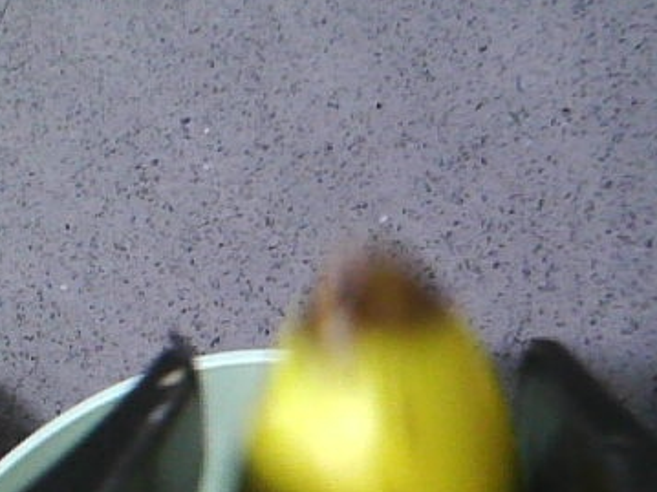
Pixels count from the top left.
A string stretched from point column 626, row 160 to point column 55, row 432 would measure 0.206 m.
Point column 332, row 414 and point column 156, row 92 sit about 0.340 m from each other.
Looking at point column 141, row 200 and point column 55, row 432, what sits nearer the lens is point column 55, row 432.
